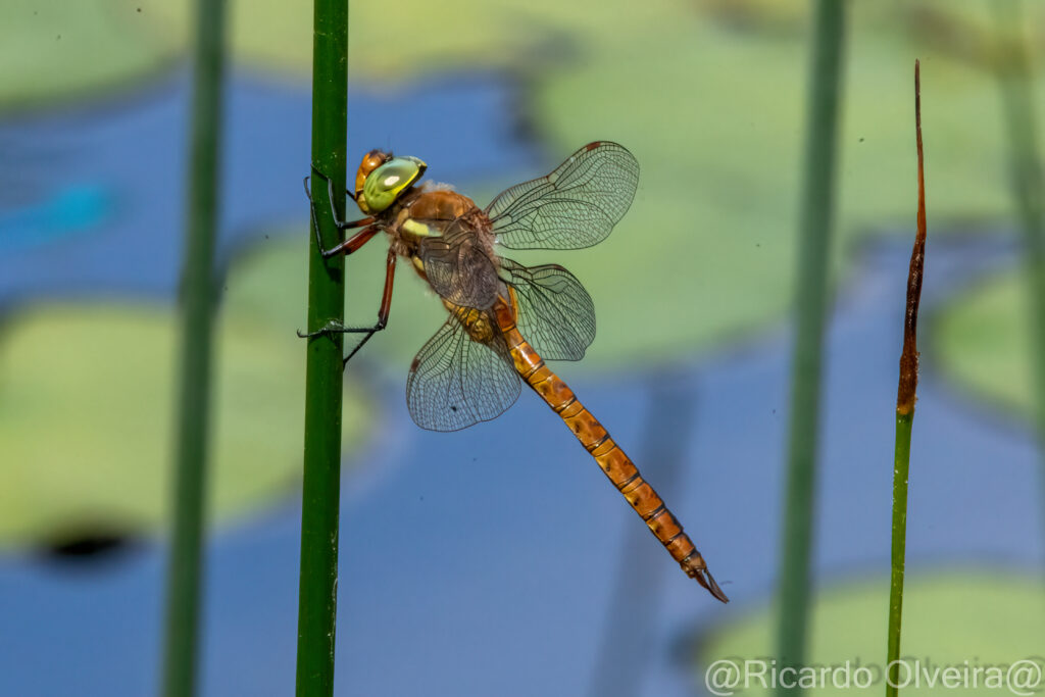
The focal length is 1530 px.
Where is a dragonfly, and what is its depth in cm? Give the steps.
Pixel: (505, 300)
Opposite edges: (377, 149), (725, 601)
Size in the image = √((725 - 377)² + (601 - 149)²) = 570 px
Actual size ≈ 6.3 cm
Depth = focal length × actual size / size in the image = 1530 × 6.3 / 570 = 16.9 cm
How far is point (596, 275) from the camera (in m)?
0.251
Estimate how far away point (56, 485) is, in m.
0.222
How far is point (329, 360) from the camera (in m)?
0.127
